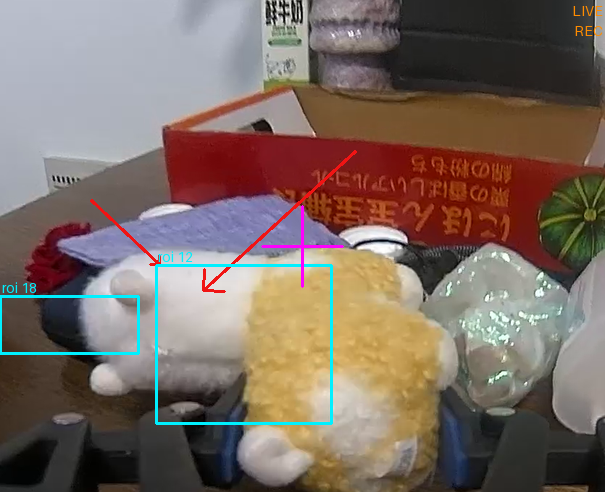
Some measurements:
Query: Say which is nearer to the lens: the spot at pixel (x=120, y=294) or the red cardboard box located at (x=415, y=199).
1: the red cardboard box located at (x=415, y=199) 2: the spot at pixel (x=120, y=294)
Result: 2
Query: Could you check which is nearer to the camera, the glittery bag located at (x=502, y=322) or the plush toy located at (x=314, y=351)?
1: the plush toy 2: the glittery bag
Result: 1
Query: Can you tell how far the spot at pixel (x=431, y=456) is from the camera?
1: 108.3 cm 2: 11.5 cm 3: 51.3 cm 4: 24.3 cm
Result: 2
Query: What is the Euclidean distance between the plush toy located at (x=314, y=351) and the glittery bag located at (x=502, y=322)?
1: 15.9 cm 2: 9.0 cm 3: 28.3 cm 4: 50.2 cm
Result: 2
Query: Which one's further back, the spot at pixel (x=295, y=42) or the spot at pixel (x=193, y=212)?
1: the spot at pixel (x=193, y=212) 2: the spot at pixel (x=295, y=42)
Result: 2
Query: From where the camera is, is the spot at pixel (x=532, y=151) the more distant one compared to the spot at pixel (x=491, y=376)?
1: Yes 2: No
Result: 1
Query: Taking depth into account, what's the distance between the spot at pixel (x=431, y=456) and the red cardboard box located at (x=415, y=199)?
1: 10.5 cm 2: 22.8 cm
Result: 2
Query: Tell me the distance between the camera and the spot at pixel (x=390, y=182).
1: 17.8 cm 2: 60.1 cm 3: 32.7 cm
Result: 3
